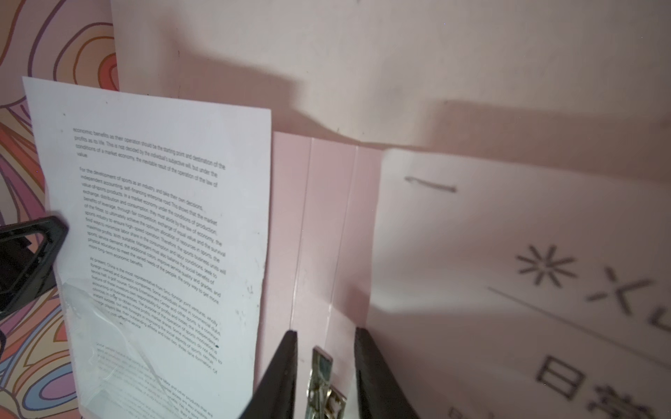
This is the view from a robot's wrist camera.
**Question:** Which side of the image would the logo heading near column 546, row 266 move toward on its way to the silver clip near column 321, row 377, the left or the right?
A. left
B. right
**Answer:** A.

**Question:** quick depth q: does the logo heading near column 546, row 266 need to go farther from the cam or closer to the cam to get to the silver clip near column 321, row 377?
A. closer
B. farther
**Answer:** B.

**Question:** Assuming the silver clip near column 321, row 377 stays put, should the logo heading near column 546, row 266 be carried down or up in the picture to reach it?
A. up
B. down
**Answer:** B.

